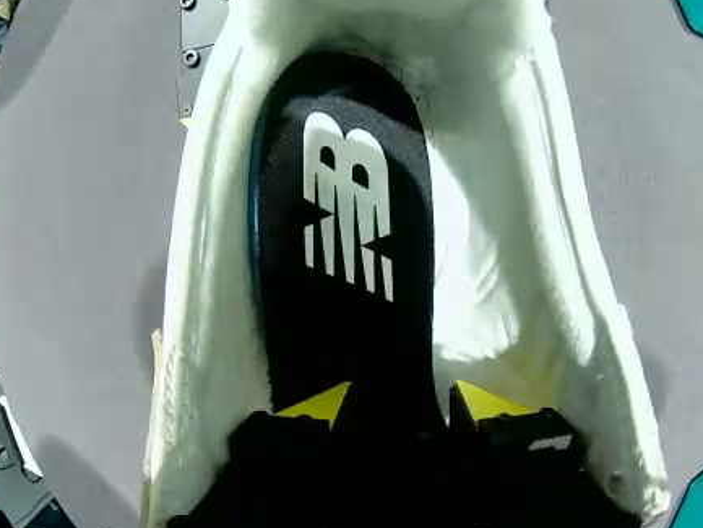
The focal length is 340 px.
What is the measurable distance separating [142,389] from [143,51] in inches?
7.32

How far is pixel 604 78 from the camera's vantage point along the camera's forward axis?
0.130 m

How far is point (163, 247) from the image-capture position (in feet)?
0.490

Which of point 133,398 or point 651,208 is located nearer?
point 651,208

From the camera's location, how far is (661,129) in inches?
5.07

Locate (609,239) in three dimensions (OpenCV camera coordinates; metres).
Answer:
(0.129, -0.012, 0.137)

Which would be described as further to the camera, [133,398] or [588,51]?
[133,398]

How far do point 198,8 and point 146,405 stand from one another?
0.613 ft

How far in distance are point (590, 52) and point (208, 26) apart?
186 millimetres

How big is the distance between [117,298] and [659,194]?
0.304 m

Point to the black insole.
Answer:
(348,210)

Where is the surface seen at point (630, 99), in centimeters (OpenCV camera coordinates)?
(15.3, -9.4, 12.9)

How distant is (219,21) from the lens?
0.268ft

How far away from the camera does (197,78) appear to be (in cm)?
8.7

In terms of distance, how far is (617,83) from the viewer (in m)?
0.129

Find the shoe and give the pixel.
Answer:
(543, 276)

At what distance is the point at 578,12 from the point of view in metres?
0.126

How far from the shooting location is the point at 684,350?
5.44 inches
